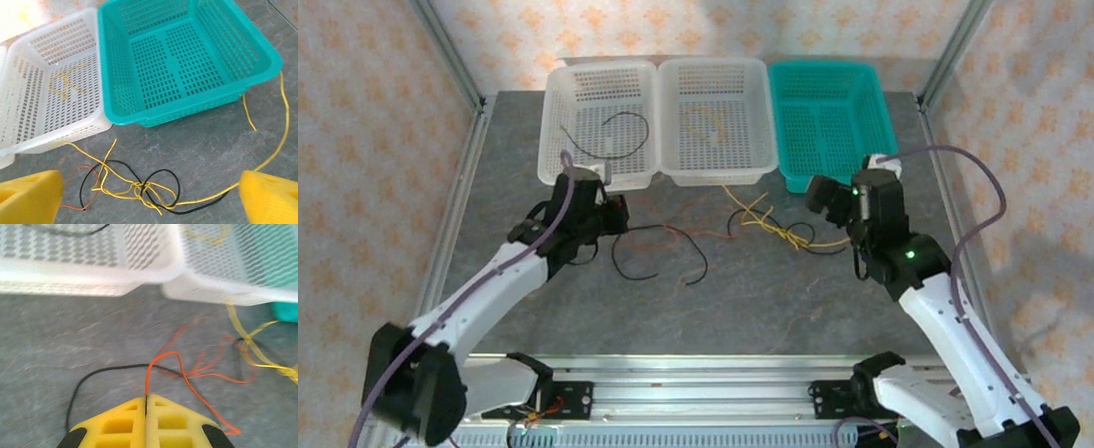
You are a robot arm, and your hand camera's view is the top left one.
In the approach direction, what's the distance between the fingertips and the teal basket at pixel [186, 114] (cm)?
23.2 centimeters
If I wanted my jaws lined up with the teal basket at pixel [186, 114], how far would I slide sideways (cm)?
6.5 centimeters right
